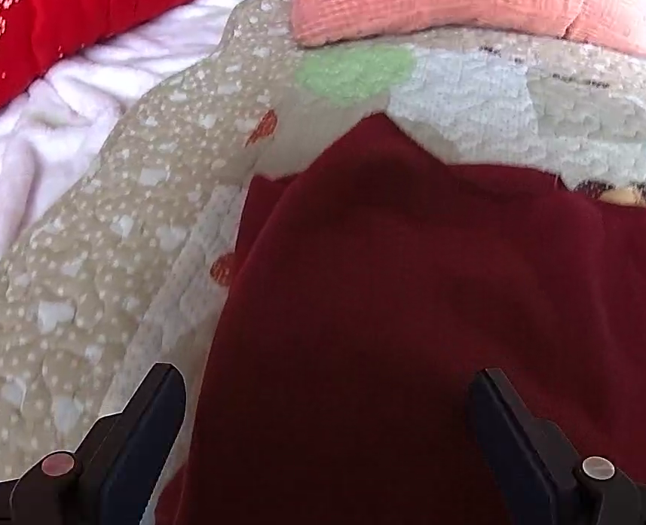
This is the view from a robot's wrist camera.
> Do you have the dark maroon knit garment in sight? Answer in JSON.
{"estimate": true}
> Would you say the spot at 567,30 or the spot at 595,95 is farther from the camera? Answer in JSON.
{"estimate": "spot at 567,30"}
> What is the depth value of the spot at 402,79? Answer in cm. A rough figure will do. Answer in JSON.
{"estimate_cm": 30}
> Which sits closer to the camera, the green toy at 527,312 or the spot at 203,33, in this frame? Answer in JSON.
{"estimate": null}
